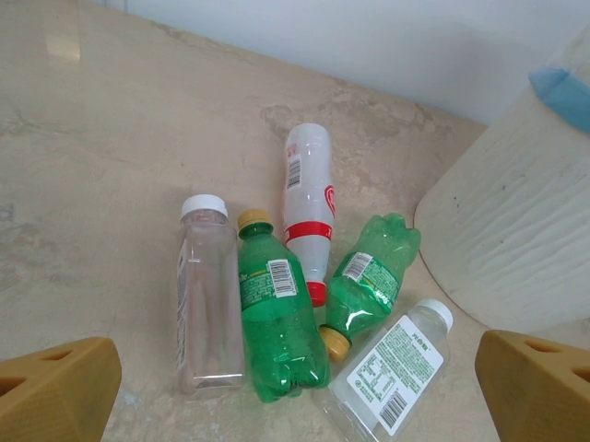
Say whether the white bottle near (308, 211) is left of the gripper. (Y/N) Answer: N
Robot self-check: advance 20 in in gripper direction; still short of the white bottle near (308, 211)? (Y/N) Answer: N
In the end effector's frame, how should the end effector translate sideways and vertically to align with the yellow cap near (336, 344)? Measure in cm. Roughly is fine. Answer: Right 4 cm and down 16 cm
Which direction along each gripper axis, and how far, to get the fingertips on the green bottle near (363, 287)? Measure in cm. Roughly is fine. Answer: Right 6 cm, down 12 cm and forward 19 cm
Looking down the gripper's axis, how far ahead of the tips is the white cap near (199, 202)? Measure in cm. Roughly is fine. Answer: About 21 cm
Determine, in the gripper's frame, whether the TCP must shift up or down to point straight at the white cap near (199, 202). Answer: Down
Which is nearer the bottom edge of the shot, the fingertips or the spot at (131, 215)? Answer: The fingertips
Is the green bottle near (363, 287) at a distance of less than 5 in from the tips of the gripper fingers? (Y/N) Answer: N
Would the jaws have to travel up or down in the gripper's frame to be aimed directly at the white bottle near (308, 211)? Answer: Down
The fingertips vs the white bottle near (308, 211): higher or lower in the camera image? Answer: Lower
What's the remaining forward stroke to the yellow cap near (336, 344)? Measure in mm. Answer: About 155 mm
